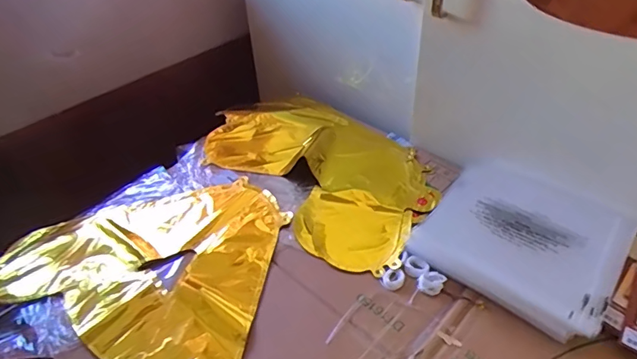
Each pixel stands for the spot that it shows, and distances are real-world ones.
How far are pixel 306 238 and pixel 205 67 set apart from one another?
668 millimetres

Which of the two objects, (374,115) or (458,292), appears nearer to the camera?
(458,292)

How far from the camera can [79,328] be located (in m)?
0.544

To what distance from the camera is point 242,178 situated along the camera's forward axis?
70.5 centimetres

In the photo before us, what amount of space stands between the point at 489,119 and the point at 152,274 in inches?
20.20

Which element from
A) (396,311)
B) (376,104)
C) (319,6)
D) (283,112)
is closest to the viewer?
(396,311)

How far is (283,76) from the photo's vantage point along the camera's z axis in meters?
1.338

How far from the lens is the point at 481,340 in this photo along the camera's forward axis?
50.9 cm

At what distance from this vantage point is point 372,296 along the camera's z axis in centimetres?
55.6

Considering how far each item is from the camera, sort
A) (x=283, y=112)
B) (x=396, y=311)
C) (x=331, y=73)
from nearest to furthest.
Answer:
(x=396, y=311) → (x=283, y=112) → (x=331, y=73)

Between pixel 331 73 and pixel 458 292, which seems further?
pixel 331 73

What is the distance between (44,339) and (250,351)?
0.245 metres

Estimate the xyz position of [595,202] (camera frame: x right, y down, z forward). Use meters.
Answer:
(0.364, 0.030, 0.610)

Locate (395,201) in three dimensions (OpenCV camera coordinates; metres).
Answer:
(0.110, 0.032, 0.662)

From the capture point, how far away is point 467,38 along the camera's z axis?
2.078ft

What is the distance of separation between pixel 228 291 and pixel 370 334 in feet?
0.584

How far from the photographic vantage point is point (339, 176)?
70.4 cm

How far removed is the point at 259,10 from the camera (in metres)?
1.139

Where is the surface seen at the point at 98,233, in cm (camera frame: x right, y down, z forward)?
(-30.8, 7.6, 64.8)

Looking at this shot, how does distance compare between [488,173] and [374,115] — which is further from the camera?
[374,115]

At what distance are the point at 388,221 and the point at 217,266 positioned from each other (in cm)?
23.5

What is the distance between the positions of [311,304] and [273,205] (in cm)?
16.9

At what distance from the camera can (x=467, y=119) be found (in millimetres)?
689
